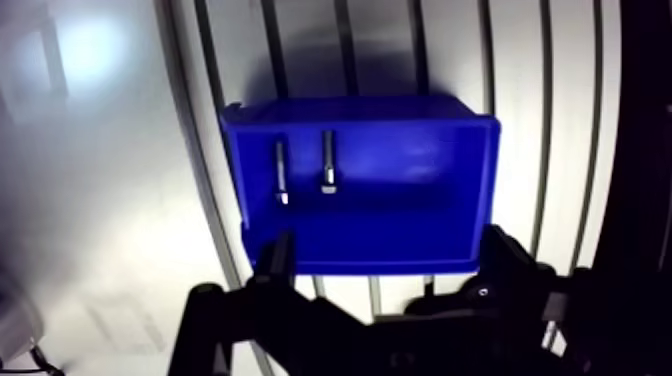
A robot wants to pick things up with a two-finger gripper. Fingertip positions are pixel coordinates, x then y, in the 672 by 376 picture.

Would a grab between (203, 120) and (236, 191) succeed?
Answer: No

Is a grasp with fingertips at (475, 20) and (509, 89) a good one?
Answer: No

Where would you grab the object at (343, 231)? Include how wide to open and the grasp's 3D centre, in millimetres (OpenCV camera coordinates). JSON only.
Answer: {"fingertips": [[359, 78], [396, 142]], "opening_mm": 47, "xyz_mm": [35, -50, 232]}

